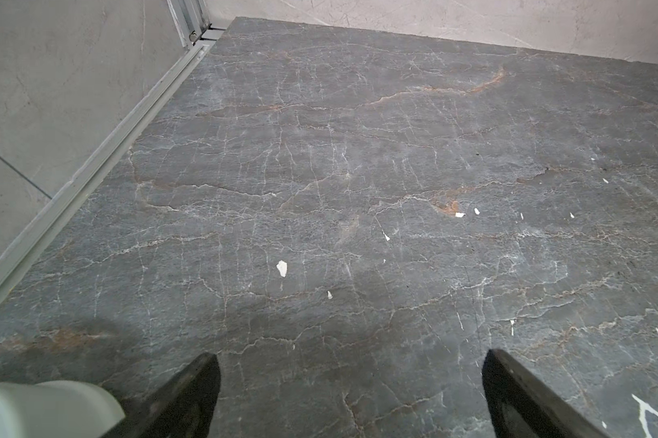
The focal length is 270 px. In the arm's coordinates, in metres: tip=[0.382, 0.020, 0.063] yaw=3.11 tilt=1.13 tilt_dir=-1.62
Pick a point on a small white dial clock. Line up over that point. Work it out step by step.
Small white dial clock: at (28, 424)
Going straight down, the gripper lands at: (346, 395)
Gap right in the picture: about -0.104 m
Gap up in the picture: about -0.012 m
Picture right, in the arm's axes = (cos(yaw), sin(yaw)) = (cos(3.11), sin(3.11)) = (-1.000, 0.032)
Picture up, in the arm's axes = (-sin(yaw), cos(yaw)) = (-0.032, -1.000)
Move = gap right * picture right + gap up * picture up = -0.104 * (-1.000, 0.032) + (-0.012) * (-0.032, -1.000) = (0.104, 0.009) m
Goal = tip + move = (0.382, 0.020) + (0.104, 0.009) = (0.486, 0.029) m
Length of the move = sqrt(0.104^2 + 0.009^2) = 0.104 m
Lined up to begin with (within 0.02 m)? 0.104 >= 0.02, so no
